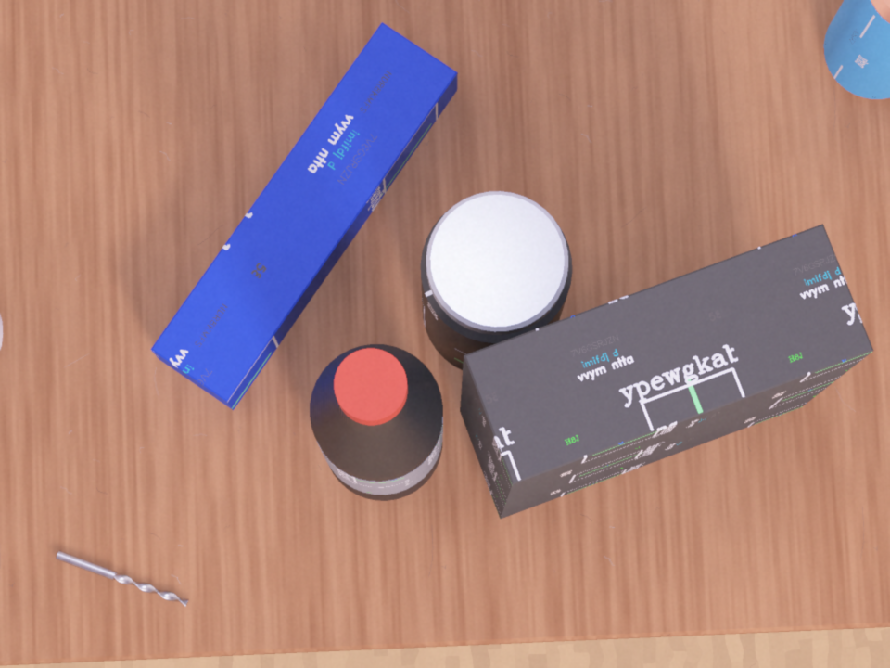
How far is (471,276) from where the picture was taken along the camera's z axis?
43.24 inches

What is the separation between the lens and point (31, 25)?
1.265 meters

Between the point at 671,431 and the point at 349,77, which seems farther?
the point at 349,77

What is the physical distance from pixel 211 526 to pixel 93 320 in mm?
121

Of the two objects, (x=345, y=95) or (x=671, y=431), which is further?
(x=345, y=95)

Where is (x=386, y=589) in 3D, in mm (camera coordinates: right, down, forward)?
(-29, 128, 1224)

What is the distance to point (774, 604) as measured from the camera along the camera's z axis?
1223 millimetres

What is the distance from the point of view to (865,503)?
1231 mm

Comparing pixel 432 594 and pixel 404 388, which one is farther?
pixel 432 594

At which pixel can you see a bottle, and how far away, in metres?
[378, 421], 1.010 metres

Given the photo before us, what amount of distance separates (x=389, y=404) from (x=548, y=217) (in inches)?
5.69

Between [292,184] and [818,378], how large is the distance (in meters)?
0.294

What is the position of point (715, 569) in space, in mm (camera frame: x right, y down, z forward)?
(135, 118, 1226)

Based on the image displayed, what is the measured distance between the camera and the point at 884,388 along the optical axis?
4.065ft

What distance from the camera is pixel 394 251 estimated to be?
4.096ft

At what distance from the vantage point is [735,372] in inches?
40.55

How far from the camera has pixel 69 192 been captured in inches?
49.31

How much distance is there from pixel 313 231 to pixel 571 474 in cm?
20.2
